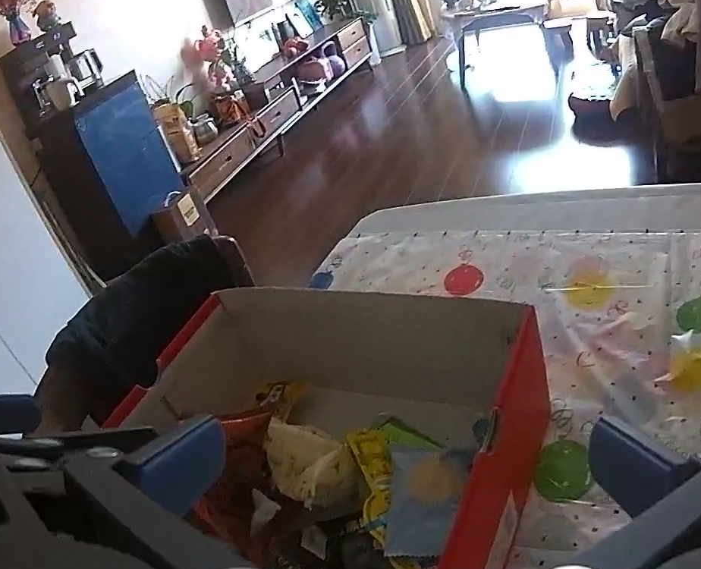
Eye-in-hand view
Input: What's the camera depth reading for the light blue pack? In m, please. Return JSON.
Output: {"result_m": 0.33}
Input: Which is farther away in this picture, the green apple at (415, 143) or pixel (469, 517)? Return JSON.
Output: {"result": null}
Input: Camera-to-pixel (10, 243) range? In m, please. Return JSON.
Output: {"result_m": 1.68}
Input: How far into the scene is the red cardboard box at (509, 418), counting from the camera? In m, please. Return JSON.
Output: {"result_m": 0.30}
